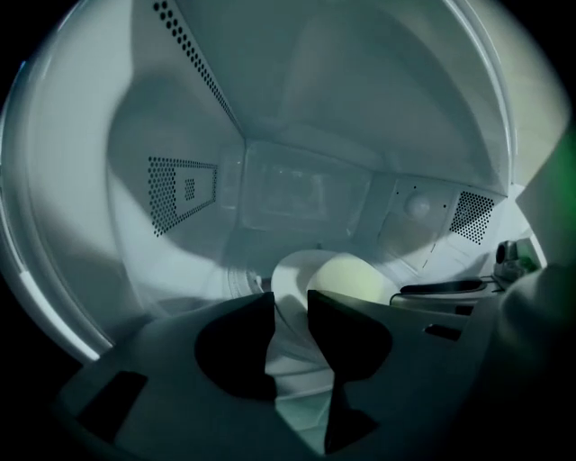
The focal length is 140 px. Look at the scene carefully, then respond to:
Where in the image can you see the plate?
[290, 270]

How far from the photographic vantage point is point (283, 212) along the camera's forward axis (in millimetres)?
278

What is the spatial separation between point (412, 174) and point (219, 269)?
0.312m

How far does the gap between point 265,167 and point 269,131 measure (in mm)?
70

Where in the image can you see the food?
(349, 278)

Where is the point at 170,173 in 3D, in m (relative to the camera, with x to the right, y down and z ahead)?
(-0.090, -0.040, 0.079)

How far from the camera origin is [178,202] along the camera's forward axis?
97 millimetres

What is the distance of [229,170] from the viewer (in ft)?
0.658

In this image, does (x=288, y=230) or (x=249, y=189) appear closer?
(x=249, y=189)

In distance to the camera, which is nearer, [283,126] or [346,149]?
[283,126]

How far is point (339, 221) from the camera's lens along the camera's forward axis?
309 mm

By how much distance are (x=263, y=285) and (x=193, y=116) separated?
0.538 ft

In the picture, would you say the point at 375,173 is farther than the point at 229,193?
Yes

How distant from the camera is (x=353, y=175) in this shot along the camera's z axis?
267mm

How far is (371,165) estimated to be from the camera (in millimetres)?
229

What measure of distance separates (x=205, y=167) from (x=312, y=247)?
0.210 metres

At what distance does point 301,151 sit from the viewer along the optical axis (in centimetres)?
23.5

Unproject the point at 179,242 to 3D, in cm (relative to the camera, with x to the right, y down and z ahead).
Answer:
(-9.9, 1.5, 10.1)

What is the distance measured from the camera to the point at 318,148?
0.218m
